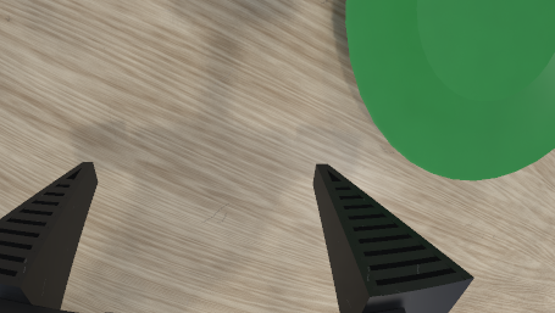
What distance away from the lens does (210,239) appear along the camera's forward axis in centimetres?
22.9

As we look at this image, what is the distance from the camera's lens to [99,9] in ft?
0.479

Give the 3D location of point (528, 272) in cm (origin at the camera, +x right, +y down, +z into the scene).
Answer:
(25.5, 12.3, 29.8)

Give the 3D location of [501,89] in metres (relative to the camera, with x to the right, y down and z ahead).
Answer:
(0.131, -0.035, 0.181)

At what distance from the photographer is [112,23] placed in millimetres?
151

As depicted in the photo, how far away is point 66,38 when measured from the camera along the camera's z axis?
152 mm

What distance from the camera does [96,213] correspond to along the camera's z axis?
213mm

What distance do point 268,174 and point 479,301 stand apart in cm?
27.4

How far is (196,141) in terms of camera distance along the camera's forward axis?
0.189m

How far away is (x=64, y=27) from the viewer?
0.149 m

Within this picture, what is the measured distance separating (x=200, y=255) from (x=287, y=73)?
0.137 metres

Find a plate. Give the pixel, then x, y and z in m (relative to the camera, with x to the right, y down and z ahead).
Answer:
(483, 0), at (0.107, -0.075, 0.153)

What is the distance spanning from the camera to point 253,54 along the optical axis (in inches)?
6.51
